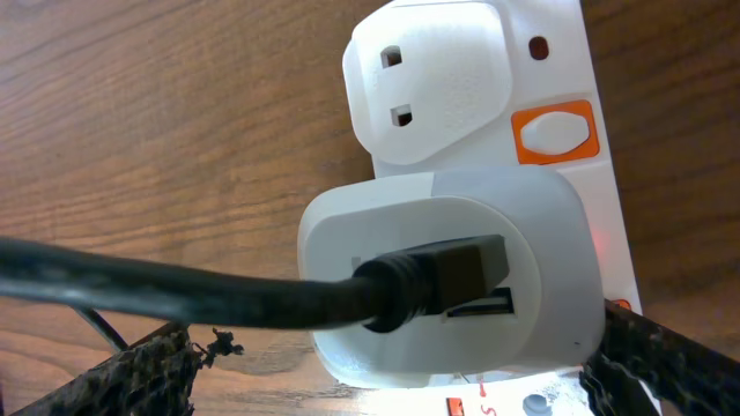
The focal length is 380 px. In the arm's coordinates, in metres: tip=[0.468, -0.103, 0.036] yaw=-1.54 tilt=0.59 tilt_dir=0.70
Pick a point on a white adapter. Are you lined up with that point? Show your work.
White adapter: pixel (376, 217)
Spot straight below the gripper: (365, 343)
Gap right in the image ≈ 0.006 m
Gap up in the image ≈ 0.032 m
Image right, in the arm's axes = (cos(yaw), sin(yaw)) = (cos(-1.54), sin(-1.54)) = (0.031, -1.000)
Image up, in the arm's axes = (-sin(yaw), cos(yaw)) = (1.000, 0.031)
Move = gap right × image right + gap up × image up = 0.006 × (0.031, -1.000) + 0.032 × (1.000, 0.031) = (0.032, -0.005) m
Target = tip + move = (0.468, -0.103) + (0.032, -0.005) = (0.500, -0.108) m
Distance to move = √(0.032² + (-0.005)²) = 0.032 m
Lined up (within 0.02 m)? 0.032 ≥ 0.02, so no
